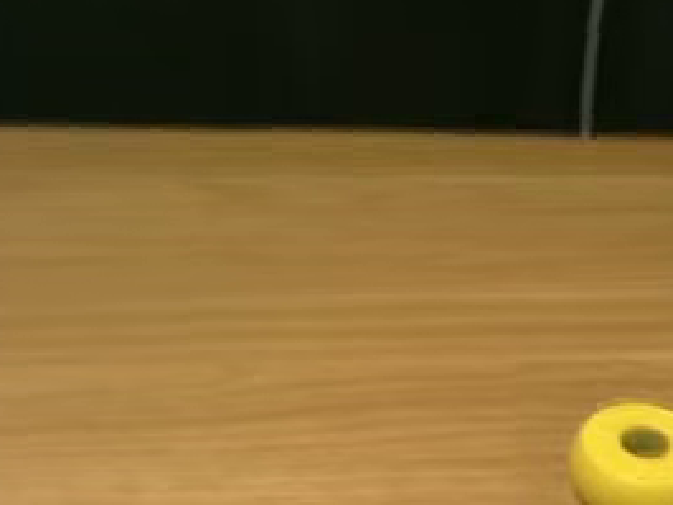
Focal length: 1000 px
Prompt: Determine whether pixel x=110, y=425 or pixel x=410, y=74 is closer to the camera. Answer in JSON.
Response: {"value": "pixel x=110, y=425"}

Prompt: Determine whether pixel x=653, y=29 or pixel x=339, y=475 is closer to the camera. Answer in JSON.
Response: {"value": "pixel x=339, y=475"}

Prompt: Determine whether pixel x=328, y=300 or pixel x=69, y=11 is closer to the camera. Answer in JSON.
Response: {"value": "pixel x=328, y=300"}

